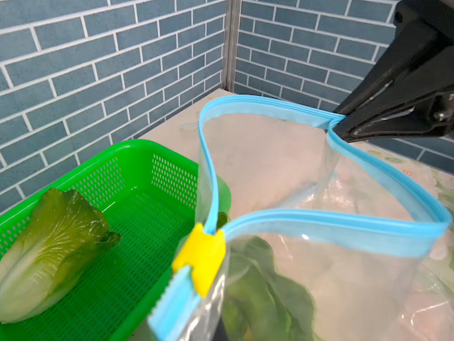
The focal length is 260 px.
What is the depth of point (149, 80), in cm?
67.3
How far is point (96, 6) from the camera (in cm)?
49.4
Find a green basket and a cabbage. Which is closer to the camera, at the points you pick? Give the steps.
Green basket: at (138, 181), depth ≈ 54.9 cm
Cabbage: at (65, 237), depth ≈ 36.4 cm
Compare the depths: 36.4 < 54.9
Closer: cabbage
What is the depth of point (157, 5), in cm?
60.0
